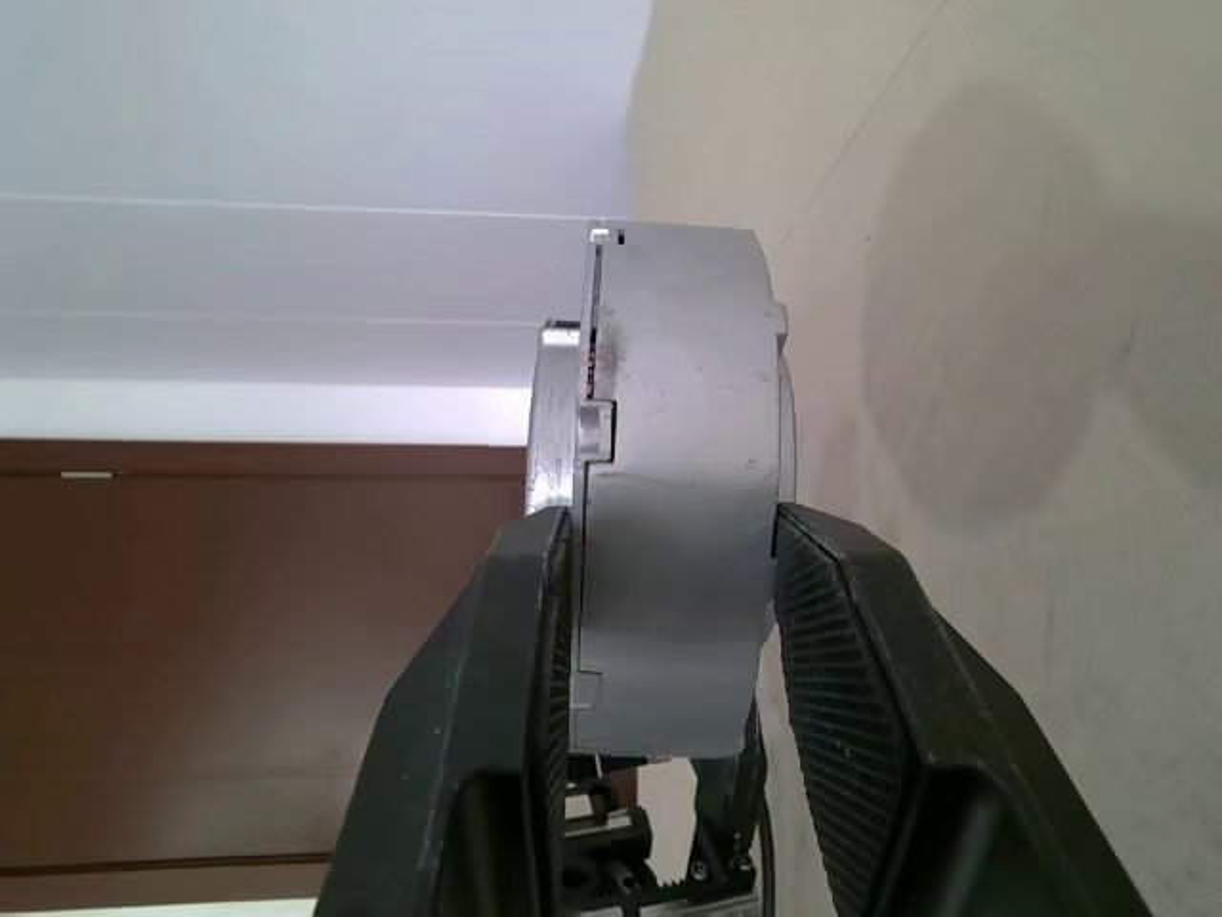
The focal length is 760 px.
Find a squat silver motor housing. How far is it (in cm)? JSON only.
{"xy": [663, 400], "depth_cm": 9.8}
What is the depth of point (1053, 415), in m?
0.15
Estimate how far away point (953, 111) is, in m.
0.18
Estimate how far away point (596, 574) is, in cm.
9.7
